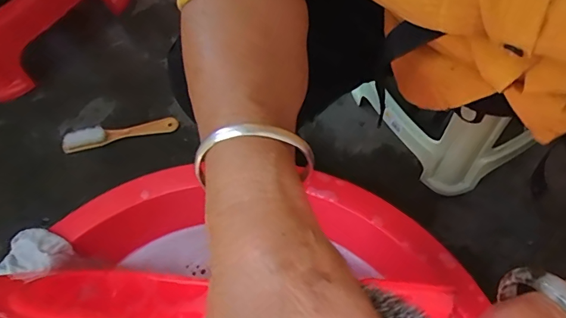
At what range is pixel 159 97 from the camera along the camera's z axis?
0.870 m

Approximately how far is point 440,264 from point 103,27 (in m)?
0.805

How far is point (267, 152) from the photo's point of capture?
0.643 ft

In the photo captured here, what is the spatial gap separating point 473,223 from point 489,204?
41 millimetres

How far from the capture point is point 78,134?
802 mm

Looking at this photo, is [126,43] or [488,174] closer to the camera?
[488,174]

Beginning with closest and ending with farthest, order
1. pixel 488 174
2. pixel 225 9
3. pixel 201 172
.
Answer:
1. pixel 201 172
2. pixel 225 9
3. pixel 488 174

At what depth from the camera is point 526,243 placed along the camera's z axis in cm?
68.9

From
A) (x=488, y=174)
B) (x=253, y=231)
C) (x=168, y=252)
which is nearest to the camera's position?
(x=253, y=231)

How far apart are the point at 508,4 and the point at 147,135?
2.312ft

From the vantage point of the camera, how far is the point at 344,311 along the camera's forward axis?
15.8cm

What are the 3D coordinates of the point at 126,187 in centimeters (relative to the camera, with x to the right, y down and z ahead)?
(-21.3, 3.9, 59.0)

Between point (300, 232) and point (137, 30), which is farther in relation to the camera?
point (137, 30)

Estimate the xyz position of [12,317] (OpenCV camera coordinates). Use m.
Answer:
(-0.201, 0.117, 0.323)

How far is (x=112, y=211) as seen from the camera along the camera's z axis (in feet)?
1.897

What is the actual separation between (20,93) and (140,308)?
1.747ft

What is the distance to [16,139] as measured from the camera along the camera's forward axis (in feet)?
2.772

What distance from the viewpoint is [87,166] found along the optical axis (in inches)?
31.17

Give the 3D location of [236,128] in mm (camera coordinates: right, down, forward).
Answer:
(-22, -14, 208)

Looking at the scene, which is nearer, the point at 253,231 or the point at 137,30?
the point at 253,231

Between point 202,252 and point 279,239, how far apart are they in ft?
1.665

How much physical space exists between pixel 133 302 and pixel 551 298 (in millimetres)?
519

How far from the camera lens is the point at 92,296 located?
22.28 inches
